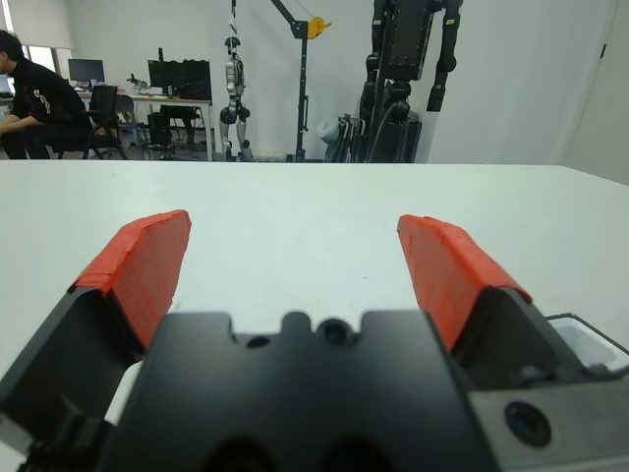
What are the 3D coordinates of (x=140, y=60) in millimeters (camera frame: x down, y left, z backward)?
(-2182, 1826, -3407)

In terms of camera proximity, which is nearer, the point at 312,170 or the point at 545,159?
the point at 312,170

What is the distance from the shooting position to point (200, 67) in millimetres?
3054

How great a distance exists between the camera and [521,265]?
0.28 m

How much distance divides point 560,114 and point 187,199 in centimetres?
301.8

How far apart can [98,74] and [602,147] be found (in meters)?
4.97

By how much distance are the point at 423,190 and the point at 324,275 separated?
0.989 feet

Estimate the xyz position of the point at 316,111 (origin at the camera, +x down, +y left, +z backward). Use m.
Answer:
(-1.414, -0.205, -3.058)

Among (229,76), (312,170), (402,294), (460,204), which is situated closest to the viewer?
(402,294)

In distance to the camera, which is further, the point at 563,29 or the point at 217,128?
the point at 217,128

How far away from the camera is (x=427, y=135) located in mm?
2181

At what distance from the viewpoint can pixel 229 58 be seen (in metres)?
2.74

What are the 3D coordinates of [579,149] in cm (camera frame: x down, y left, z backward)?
(-77.0, -221.2, -226.1)

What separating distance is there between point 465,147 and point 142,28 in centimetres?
363.3

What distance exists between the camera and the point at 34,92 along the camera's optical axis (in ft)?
5.90

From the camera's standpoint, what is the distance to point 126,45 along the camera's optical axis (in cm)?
334.9

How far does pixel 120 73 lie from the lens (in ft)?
11.41

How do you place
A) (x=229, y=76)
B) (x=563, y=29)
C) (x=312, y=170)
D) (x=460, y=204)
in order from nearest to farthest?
(x=460, y=204)
(x=312, y=170)
(x=563, y=29)
(x=229, y=76)

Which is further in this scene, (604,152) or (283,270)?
(604,152)

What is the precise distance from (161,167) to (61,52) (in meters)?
4.42

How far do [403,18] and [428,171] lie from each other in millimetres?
1425

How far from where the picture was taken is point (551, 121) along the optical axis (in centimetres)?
225.6

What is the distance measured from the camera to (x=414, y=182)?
49.8 cm
